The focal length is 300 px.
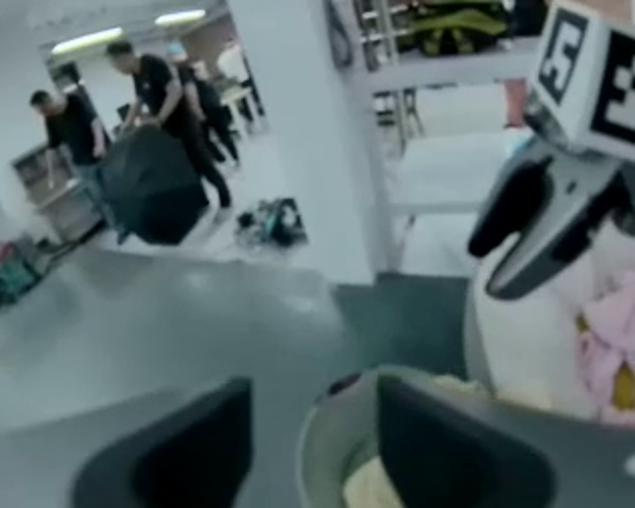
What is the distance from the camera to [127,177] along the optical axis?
1.99 meters

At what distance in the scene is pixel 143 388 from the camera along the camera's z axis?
1038 millimetres

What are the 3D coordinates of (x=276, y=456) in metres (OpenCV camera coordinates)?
(-0.112, 0.560, 0.749)

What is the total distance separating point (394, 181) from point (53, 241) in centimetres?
382.1

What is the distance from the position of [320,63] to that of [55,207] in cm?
366.7

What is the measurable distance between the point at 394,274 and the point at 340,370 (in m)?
0.44

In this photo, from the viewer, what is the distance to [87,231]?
3.19 meters

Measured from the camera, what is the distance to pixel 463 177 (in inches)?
39.42

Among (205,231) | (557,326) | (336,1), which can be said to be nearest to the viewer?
(557,326)

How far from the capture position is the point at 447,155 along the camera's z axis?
1163mm

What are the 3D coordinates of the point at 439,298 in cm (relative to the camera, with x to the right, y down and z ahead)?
(42.5, 15.8, 101.7)

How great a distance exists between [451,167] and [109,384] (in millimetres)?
1653

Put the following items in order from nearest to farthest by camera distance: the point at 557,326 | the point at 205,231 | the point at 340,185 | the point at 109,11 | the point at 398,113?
the point at 557,326 < the point at 340,185 < the point at 398,113 < the point at 205,231 < the point at 109,11

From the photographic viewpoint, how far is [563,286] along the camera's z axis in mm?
607

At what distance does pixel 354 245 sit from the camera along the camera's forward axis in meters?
1.04

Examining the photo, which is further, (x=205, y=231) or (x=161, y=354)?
(x=205, y=231)

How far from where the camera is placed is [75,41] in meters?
3.00

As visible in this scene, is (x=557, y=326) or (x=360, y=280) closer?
(x=557, y=326)

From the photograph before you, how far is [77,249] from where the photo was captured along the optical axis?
2.40m

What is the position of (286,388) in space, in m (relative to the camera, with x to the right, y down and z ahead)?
(-0.097, 0.424, 0.910)

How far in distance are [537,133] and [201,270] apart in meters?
1.60

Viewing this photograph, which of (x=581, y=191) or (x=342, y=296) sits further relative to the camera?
(x=342, y=296)

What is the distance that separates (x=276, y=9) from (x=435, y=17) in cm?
45.1
